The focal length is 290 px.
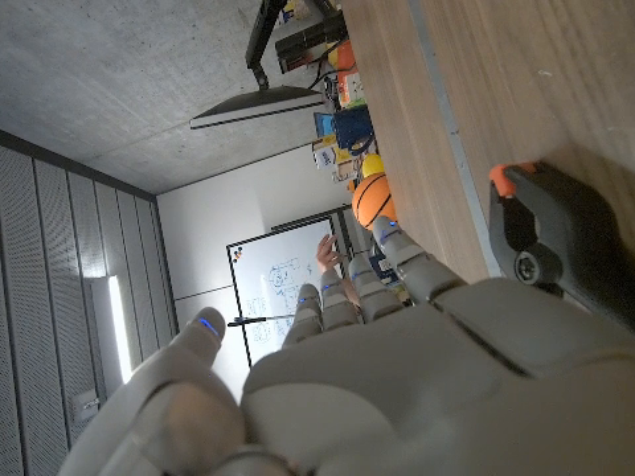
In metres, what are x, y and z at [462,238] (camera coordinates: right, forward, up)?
(0.129, 0.291, -0.002)

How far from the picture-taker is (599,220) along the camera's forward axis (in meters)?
0.143

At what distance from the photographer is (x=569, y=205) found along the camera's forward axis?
143 mm

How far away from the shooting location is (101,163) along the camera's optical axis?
1742 millimetres

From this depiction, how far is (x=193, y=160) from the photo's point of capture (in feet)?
6.824

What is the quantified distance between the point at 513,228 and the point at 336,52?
0.708 meters

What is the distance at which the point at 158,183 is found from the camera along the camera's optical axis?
2.219m

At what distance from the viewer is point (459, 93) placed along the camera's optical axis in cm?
24.0

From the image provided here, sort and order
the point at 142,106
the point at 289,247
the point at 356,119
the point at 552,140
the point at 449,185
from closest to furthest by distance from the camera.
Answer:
the point at 552,140, the point at 449,185, the point at 356,119, the point at 142,106, the point at 289,247

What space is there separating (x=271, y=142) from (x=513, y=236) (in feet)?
7.067

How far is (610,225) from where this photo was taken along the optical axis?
0.144 meters

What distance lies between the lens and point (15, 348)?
1.075 metres

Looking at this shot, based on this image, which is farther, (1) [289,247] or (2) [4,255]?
(1) [289,247]

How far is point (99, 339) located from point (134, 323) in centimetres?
29.8

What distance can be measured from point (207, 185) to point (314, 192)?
903 millimetres

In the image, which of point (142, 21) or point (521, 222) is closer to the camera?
point (521, 222)

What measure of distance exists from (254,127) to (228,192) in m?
0.646

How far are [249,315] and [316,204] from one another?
0.954 metres

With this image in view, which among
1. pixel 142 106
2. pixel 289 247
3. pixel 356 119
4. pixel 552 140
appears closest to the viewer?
pixel 552 140

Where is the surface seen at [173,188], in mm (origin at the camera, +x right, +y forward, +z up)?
(-1247, 2395, 393)

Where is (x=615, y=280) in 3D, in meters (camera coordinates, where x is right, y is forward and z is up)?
(0.124, 0.143, -0.017)

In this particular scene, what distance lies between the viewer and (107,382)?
146.2 centimetres

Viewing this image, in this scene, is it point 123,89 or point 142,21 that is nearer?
point 142,21
